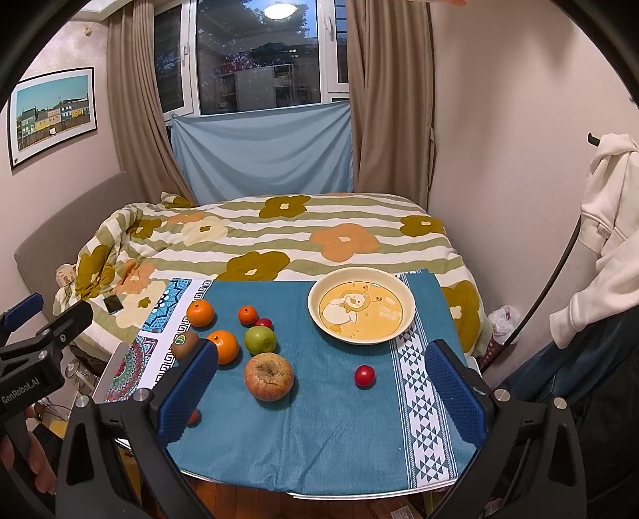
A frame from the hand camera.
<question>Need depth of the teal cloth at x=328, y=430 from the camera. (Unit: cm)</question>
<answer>Estimated at 28.8 cm.</answer>
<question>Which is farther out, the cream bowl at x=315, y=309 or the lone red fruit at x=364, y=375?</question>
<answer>Farther: the cream bowl</answer>
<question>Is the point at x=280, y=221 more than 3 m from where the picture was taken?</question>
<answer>no</answer>
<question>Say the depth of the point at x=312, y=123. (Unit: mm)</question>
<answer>Close to 1416 mm.</answer>
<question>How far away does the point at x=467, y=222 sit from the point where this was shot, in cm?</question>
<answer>The camera is 105.7 cm from the point at x=467, y=222.</answer>
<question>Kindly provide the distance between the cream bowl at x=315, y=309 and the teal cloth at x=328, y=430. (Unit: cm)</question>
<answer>About 22.3 cm, straight-line.</answer>
